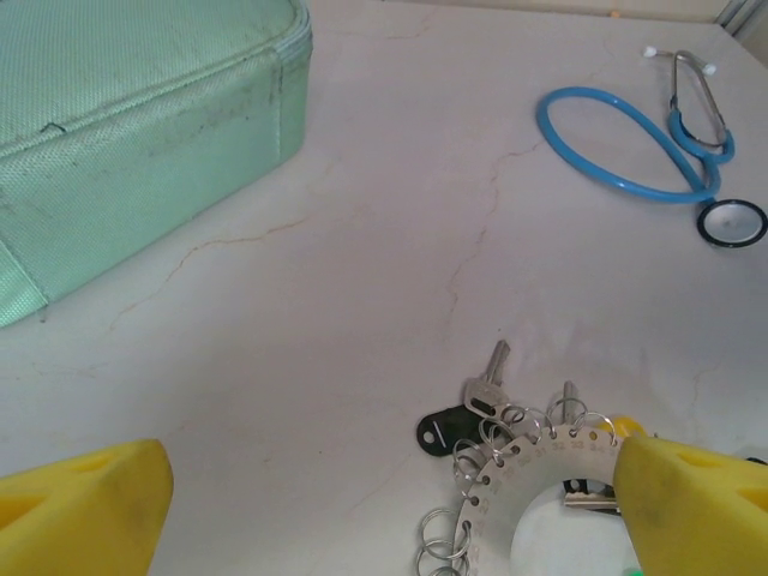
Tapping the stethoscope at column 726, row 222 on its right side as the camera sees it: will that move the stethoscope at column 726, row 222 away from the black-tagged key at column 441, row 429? no
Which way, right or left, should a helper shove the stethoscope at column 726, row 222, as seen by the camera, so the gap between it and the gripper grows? right
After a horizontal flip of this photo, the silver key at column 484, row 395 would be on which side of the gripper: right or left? left
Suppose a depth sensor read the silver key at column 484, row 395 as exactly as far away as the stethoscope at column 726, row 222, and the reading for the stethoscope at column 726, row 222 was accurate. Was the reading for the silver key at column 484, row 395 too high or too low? too high
